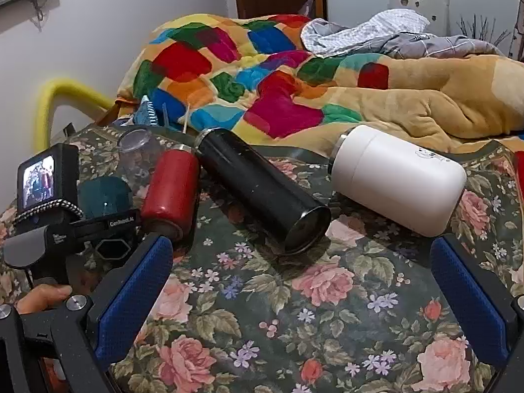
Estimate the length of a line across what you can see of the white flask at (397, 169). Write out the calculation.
Physical span ≈ 7.9 cm
Edge pixels: (378, 212), (410, 143)
Span in pixels = √((410 - 378)² + (212 - 143)²) = 76 px
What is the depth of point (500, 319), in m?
0.062
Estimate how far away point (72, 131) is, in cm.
125.0
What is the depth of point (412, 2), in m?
1.550
